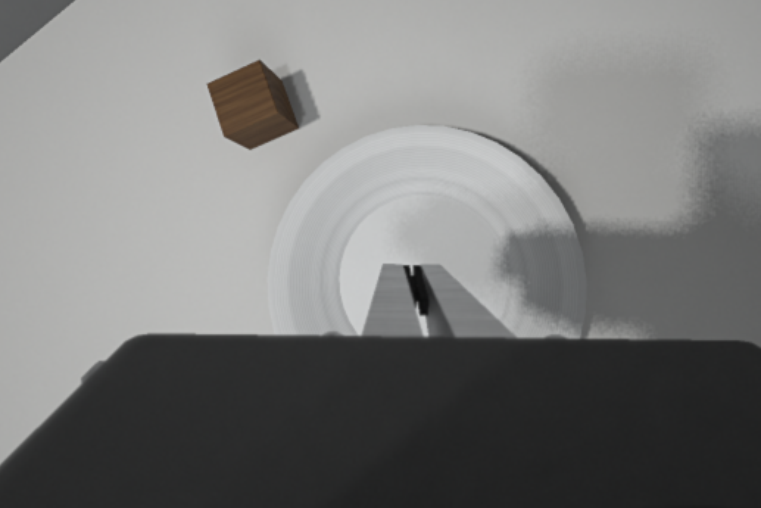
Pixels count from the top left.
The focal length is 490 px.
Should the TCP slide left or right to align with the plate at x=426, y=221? Right.
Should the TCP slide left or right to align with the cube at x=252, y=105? Left.
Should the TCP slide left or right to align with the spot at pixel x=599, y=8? Right.
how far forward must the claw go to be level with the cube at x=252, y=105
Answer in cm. 10.1 centimeters.
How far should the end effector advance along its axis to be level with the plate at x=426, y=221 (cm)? 9.1 centimeters.
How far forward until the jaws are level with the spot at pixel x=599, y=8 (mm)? 113 millimeters.
